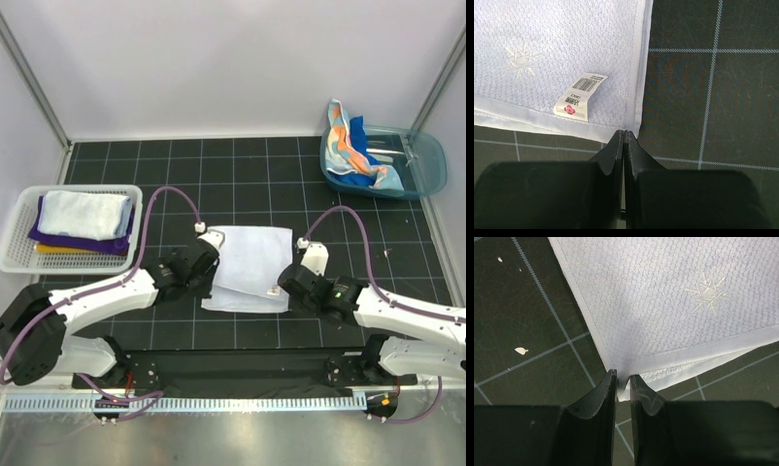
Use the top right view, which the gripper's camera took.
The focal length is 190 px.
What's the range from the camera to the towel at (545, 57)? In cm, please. About 18.4 cm
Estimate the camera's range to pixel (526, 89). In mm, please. About 194 mm
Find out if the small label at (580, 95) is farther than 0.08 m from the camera Yes
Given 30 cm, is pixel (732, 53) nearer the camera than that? Yes
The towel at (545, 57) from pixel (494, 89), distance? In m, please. About 0.070 m
